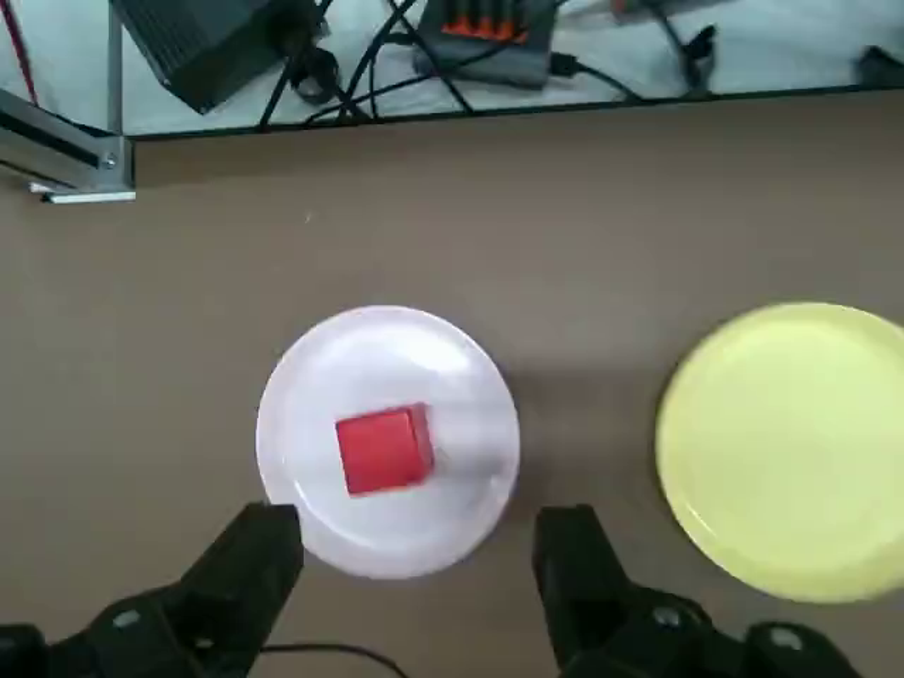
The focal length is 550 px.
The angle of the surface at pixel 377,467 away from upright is 88°.
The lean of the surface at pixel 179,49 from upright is 88°.
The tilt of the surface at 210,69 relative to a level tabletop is 89°.
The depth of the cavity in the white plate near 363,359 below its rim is 1.4 cm.
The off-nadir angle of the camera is 7°.
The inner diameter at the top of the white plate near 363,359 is 17.0 cm.
